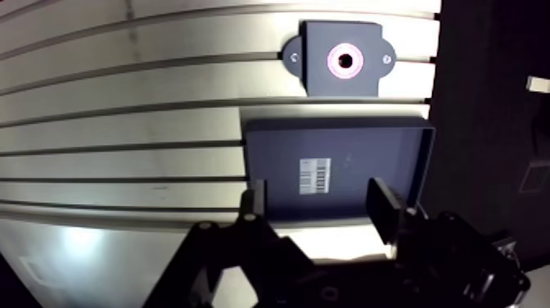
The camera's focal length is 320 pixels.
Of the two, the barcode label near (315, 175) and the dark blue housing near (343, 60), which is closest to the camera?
the dark blue housing
